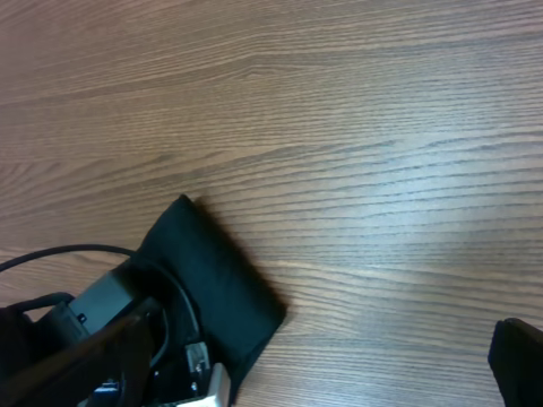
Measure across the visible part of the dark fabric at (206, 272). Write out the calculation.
Real size ≈ 18.1 cm
Opposite edges: (166, 209), (259, 354)
Size in pixels = √((259 - 166)² + (354 - 209)²) = 172 px
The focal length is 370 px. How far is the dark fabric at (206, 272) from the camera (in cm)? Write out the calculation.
Distance = focal length · real size / size in pixels = 370 · 18.1 / 172 = 38.9 cm
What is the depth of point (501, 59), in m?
0.319
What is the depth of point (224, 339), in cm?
37.2
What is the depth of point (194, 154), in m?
0.424
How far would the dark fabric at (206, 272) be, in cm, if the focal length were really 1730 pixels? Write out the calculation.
Distance = focal length · real size / size in pixels = 1730 · 18.1 / 172 = 182.1 cm
